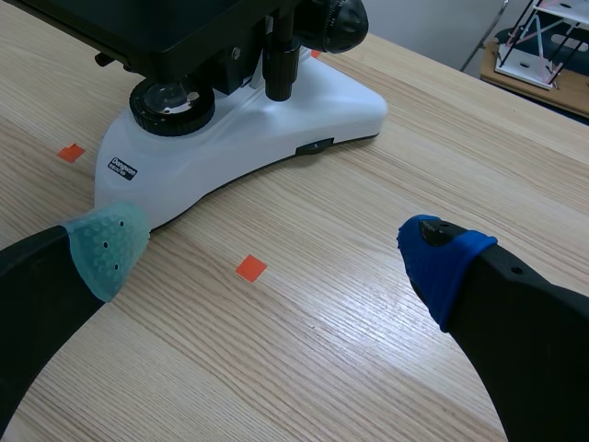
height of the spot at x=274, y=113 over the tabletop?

2.3 in.

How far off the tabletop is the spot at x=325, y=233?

0.0 in.

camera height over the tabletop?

11.2 in.

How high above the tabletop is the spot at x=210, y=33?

6.9 in.

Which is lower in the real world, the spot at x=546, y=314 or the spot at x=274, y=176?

The spot at x=274, y=176.

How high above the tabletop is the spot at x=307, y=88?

2.2 in.

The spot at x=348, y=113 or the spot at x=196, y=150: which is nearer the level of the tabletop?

The spot at x=348, y=113.

